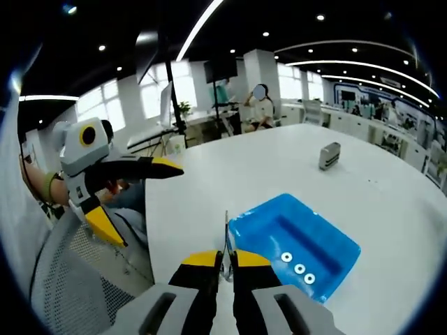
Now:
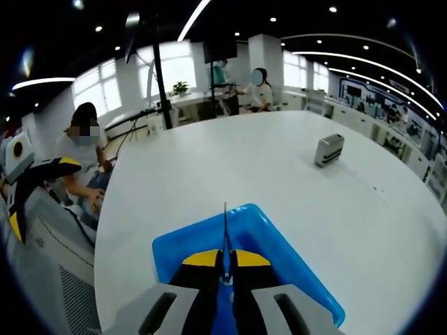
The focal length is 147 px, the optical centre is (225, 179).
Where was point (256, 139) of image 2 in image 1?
[270, 153]
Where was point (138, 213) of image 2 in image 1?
[189, 215]
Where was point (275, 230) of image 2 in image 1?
[304, 206]
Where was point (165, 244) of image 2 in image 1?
[235, 225]
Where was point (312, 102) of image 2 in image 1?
[309, 112]
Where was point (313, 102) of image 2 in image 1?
[310, 112]
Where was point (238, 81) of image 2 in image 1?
[240, 98]
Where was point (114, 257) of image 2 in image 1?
[175, 252]
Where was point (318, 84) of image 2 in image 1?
[313, 93]
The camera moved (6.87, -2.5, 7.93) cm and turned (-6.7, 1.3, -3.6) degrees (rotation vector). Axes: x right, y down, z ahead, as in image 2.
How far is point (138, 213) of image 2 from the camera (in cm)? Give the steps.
In image 1: (189, 215)
Lens distortion: too large to triangulate
Depth ≈ 22.7 cm
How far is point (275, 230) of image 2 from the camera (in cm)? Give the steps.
In image 1: (304, 206)
Lens distortion: too large to triangulate
Depth ≈ 13.4 cm
